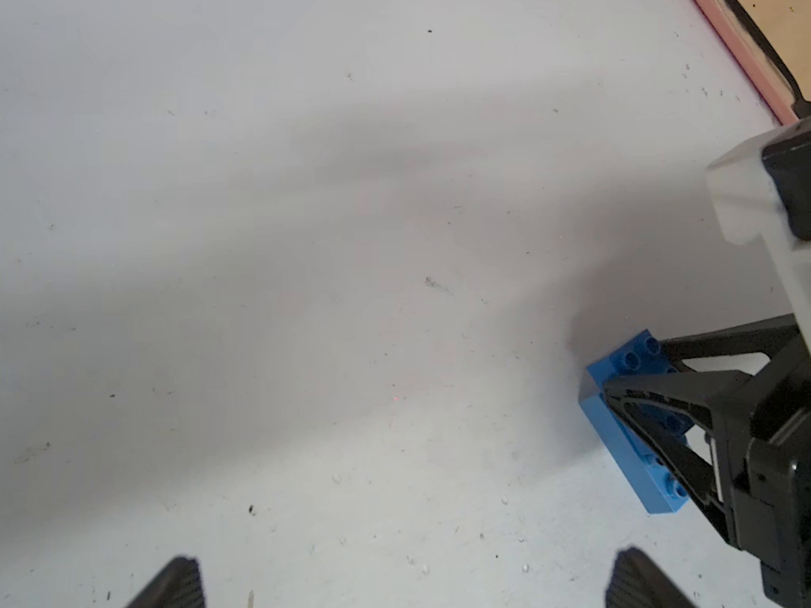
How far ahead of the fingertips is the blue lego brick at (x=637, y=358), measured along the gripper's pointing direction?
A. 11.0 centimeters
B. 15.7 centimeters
B
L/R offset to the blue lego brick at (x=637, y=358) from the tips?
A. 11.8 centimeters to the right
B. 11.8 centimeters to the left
A
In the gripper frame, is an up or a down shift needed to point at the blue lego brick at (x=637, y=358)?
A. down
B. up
A
